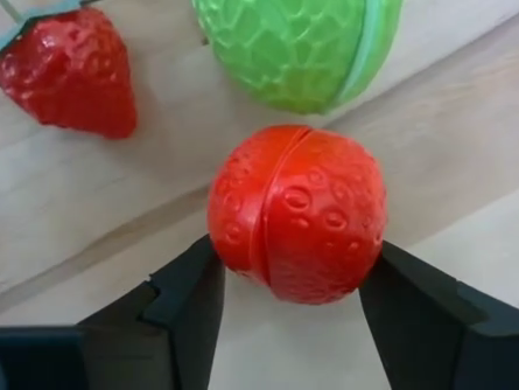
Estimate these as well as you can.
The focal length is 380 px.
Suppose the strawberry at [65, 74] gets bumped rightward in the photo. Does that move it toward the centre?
yes

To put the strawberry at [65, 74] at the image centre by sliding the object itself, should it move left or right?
right

